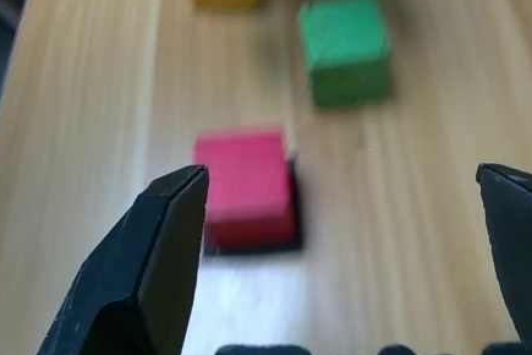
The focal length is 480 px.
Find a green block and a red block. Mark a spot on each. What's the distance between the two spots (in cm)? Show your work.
Green block: pixel (341, 28), depth ~ 23.6 cm
Red block: pixel (248, 195), depth ~ 19.4 cm
Gap across the image ~ 8.9 cm
Depth gap = 23.6 - 19.4 = 4.2 cm
Total distance = sqrt(gap across the image**2 + depth gap**2) = sqrt(8.9**2 + 4.2**2) = 9.8 cm
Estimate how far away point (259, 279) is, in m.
0.209
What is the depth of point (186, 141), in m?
0.246
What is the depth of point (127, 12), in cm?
29.3
